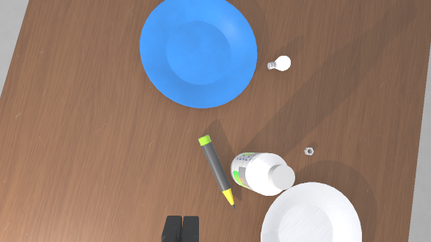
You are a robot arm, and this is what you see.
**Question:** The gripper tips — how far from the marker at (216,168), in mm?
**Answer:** 240

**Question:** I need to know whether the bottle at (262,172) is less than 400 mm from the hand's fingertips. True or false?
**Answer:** True

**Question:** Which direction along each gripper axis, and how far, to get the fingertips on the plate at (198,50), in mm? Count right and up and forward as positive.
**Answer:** [10, 169, 284]

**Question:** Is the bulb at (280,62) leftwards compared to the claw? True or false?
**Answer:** False

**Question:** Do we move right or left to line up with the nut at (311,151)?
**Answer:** right

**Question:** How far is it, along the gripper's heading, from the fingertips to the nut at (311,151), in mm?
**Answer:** 284

